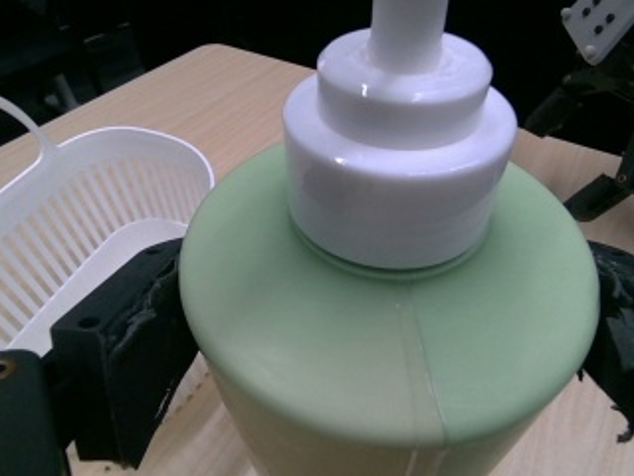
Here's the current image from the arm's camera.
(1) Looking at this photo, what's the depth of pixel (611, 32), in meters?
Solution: 0.229
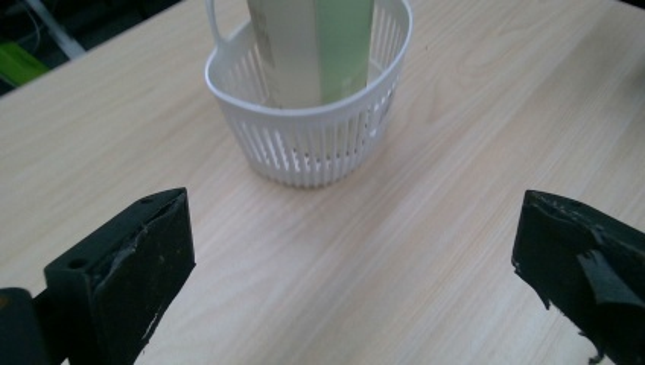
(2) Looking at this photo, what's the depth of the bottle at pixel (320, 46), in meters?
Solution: 0.205
